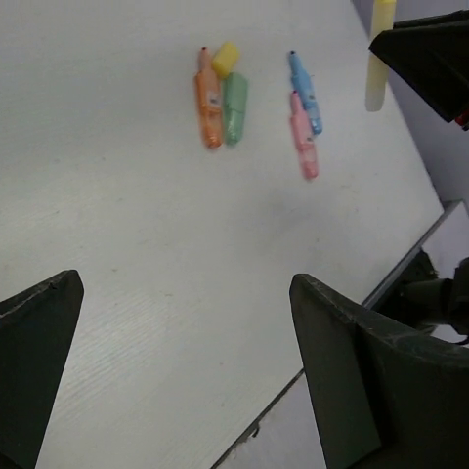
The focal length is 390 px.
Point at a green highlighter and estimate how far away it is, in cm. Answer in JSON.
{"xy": [234, 107], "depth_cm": 42.6}
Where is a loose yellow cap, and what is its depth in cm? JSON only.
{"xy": [226, 59], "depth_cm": 42.5}
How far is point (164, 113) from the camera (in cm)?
38.7
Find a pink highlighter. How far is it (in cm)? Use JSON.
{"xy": [303, 137], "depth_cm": 47.9}
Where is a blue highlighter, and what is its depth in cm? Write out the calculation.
Pixel: (305, 78)
Edge pixels: (292, 51), (317, 135)
Size in the image = √((317 − 292)² + (135 − 51)²) = 88 px
Actual size ≈ 11.8 cm
Depth = focal length × actual size ÷ size in the image = 390 × 11.8 ÷ 88 = 52.3 cm
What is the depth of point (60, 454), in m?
0.28
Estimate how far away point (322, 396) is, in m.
0.11
